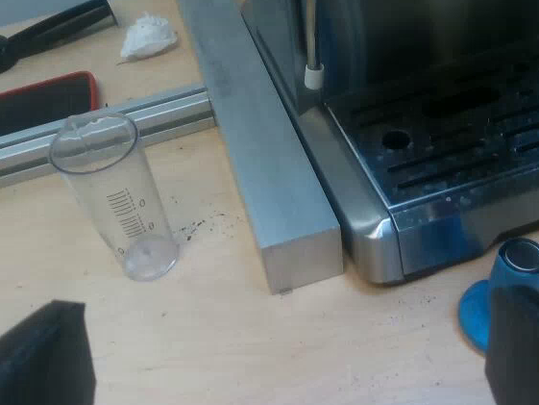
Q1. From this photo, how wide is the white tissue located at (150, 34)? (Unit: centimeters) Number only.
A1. 3.5

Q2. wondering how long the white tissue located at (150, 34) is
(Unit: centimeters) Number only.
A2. 5.4

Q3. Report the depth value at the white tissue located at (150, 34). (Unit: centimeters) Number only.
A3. 59.0

